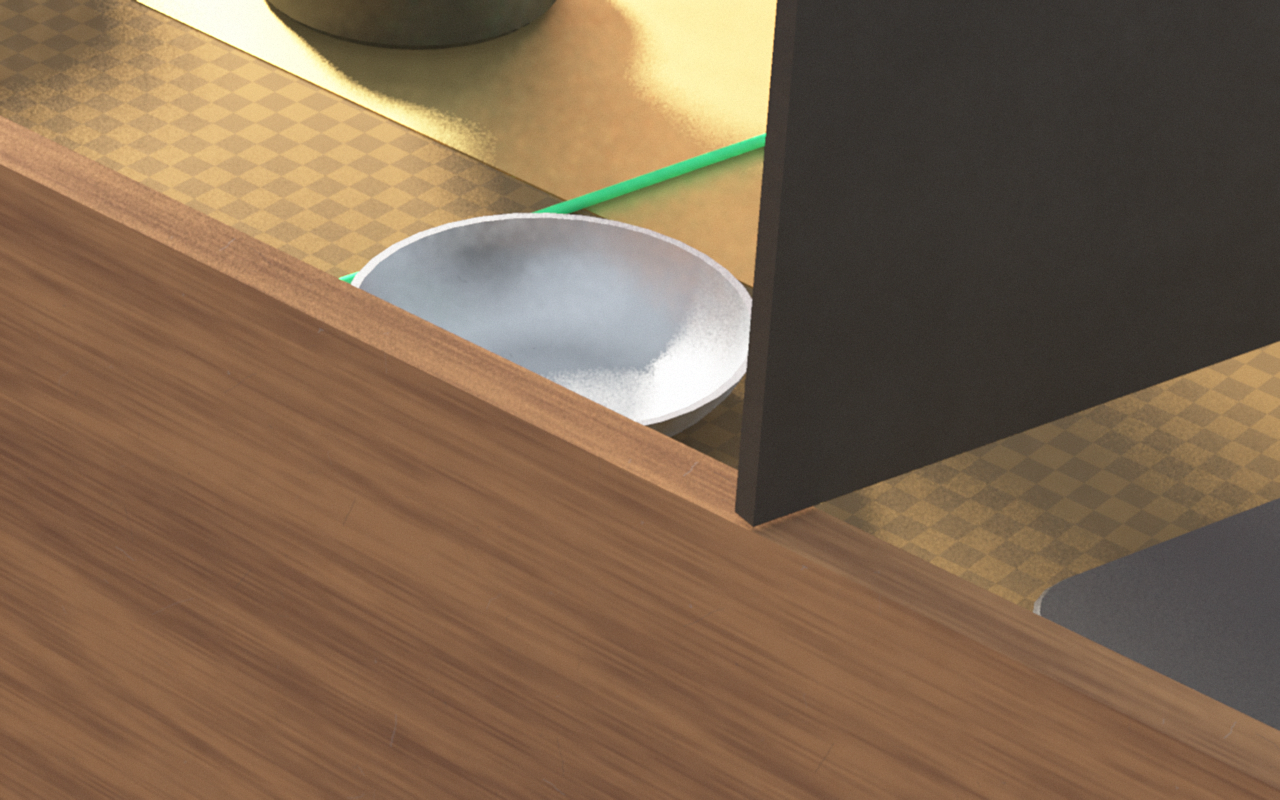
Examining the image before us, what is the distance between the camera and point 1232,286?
44.42 inches

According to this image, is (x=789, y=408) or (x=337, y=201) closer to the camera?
(x=789, y=408)

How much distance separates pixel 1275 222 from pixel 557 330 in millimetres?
347

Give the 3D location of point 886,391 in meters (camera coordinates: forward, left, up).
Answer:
(1.066, -0.063, 0.002)

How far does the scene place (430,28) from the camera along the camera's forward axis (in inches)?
61.94

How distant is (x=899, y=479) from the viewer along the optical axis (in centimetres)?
135.3

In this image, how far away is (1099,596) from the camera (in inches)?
50.64

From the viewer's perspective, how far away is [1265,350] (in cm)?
143.4

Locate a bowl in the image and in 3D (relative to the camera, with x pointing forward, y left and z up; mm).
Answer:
[581,307], at (1413, 20, 31)

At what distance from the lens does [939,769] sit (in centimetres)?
105.5

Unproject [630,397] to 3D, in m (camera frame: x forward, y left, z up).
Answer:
(1.378, 0.003, 0.001)

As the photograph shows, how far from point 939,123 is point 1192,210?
0.105 meters

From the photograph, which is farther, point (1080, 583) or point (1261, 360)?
point (1261, 360)

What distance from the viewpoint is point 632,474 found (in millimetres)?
1083

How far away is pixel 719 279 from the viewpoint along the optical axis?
4.568ft

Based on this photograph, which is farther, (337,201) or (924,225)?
(337,201)

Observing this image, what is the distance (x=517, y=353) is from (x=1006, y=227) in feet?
1.188

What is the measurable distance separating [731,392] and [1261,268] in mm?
296
